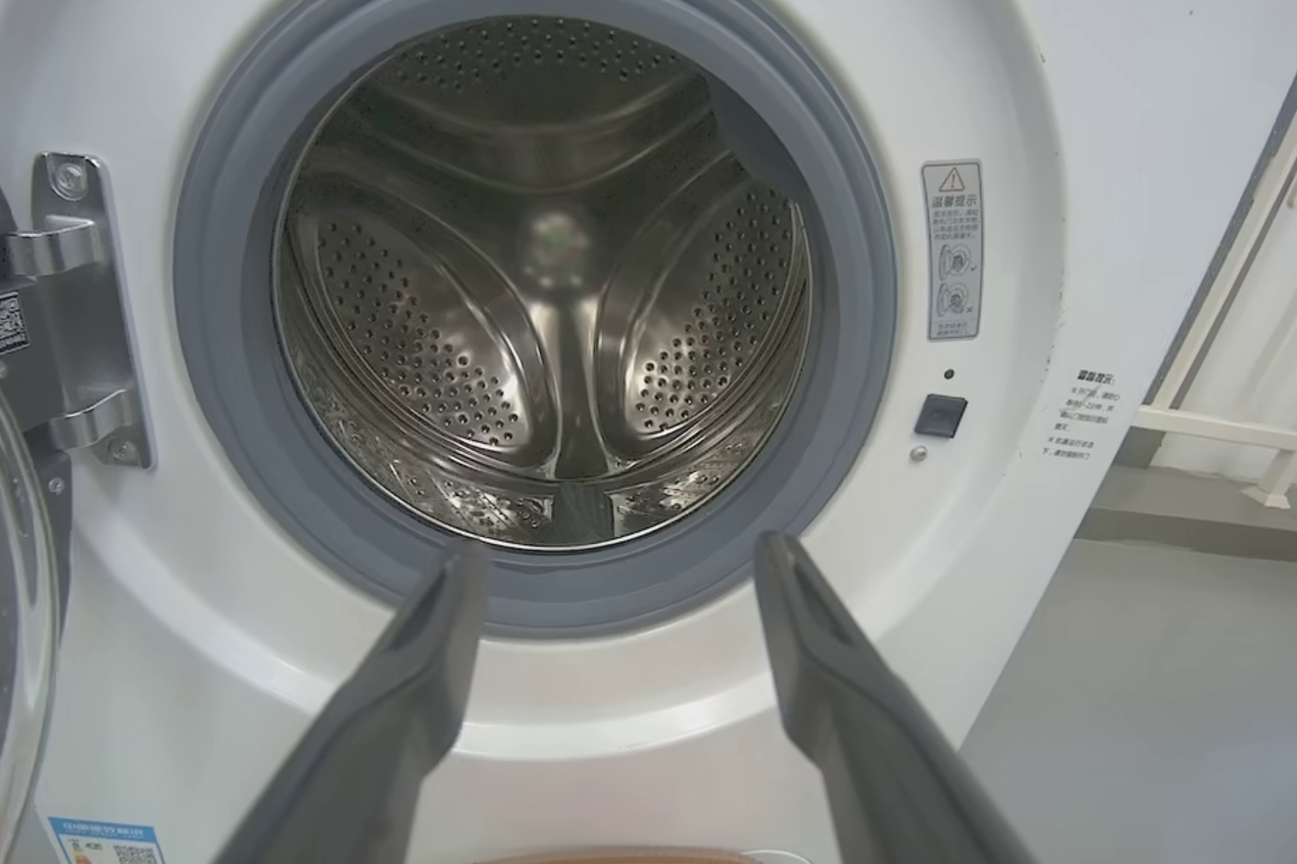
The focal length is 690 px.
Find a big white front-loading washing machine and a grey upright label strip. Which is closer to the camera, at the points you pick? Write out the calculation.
Big white front-loading washing machine: pixel (1127, 162), depth ~ 28.8 cm
Grey upright label strip: pixel (952, 251), depth ~ 32.0 cm
Compare the depths: 28.8 < 32.0
Closer: big white front-loading washing machine
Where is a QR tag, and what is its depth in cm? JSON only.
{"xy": [3, 324], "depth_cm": 24.9}
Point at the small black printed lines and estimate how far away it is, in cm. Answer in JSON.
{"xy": [1082, 412], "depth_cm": 34.3}
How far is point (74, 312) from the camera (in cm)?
28.7
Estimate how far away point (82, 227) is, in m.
0.279
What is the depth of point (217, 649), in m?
0.381
